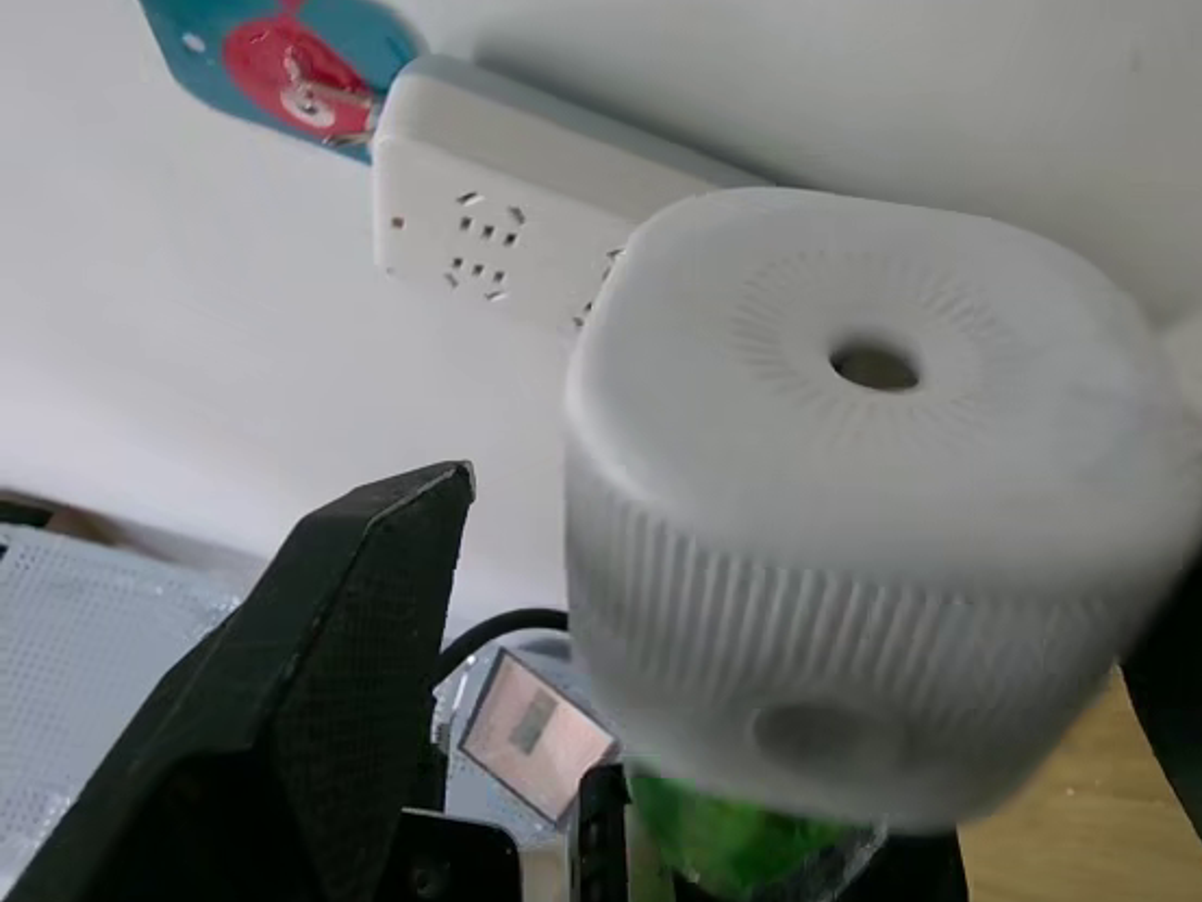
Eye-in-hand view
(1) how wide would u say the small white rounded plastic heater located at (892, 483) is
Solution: Around 0.051 meters
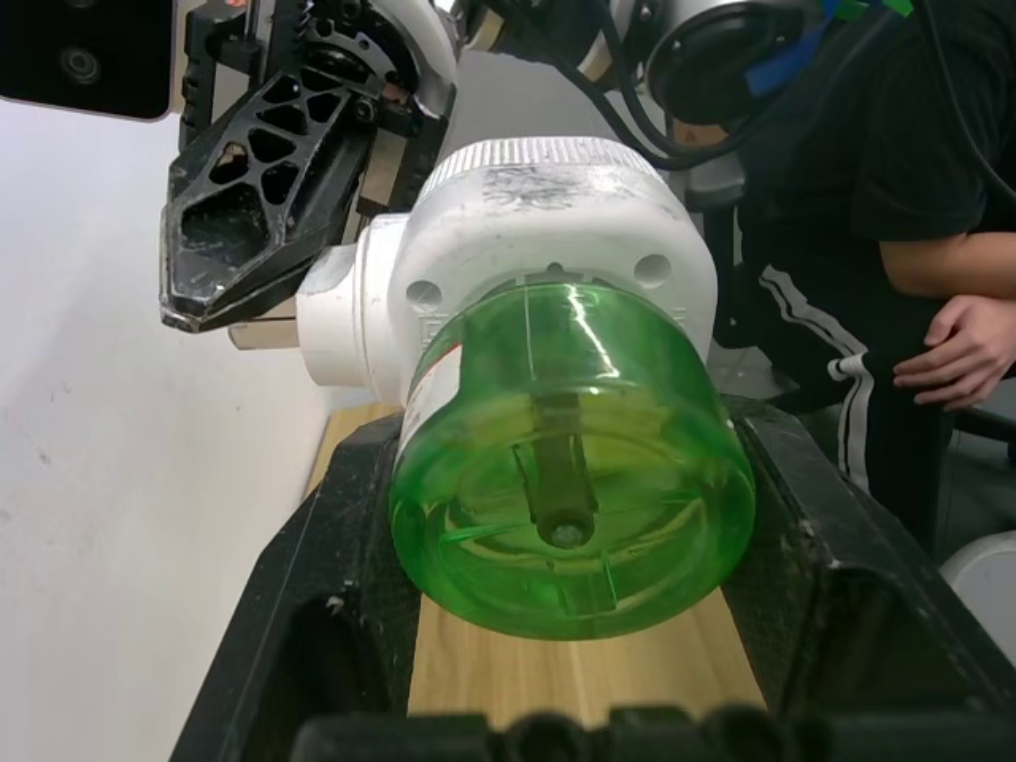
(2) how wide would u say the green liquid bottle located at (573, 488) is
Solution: Around 0.038 meters
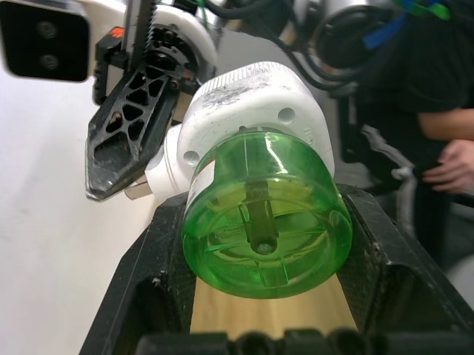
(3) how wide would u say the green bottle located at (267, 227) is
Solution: Around 0.038 meters
